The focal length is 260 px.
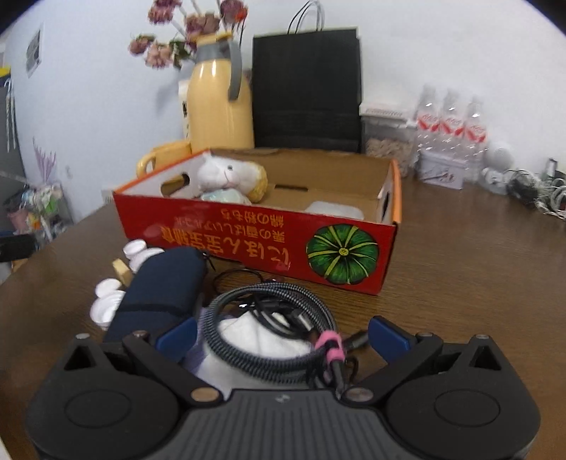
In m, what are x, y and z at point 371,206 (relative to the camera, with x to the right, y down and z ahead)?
(0.131, -0.072, 0.372)

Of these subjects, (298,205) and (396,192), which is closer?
(396,192)

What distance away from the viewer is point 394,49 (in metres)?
0.45

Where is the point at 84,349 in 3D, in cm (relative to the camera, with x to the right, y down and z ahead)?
(-6.8, 3.2, 6.6)

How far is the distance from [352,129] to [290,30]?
33.8 cm

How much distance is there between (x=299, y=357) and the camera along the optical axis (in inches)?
5.72

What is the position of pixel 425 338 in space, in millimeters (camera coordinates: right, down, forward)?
(52, 30, 83)

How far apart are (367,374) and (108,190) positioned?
1362mm

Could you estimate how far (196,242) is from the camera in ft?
0.85

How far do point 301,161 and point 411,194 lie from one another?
205 mm

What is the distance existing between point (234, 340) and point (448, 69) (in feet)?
2.33

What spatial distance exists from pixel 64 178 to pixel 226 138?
4.864 feet

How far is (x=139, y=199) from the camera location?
0.26 metres

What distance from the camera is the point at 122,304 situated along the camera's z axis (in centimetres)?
17.1

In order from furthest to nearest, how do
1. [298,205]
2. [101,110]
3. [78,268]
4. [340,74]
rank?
[101,110] → [340,74] → [298,205] → [78,268]

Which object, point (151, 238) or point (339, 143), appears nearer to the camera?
point (151, 238)

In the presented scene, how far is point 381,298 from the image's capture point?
216mm

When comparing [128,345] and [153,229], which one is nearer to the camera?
[128,345]

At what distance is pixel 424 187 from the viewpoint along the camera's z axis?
0.46 m

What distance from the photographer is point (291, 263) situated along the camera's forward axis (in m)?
0.23

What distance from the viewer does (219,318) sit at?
0.532ft

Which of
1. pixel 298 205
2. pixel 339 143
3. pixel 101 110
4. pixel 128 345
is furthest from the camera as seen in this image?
pixel 101 110

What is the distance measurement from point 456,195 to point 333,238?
1.306 feet
